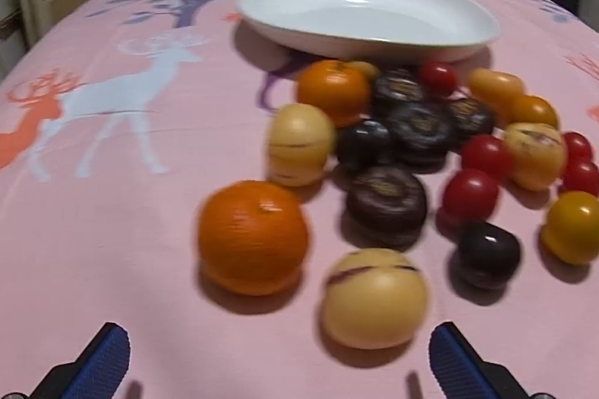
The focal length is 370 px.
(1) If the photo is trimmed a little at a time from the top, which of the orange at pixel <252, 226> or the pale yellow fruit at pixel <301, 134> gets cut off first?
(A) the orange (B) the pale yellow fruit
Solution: (B) the pale yellow fruit
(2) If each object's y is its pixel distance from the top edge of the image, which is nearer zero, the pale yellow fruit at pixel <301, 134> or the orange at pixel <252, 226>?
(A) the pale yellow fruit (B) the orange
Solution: (A) the pale yellow fruit
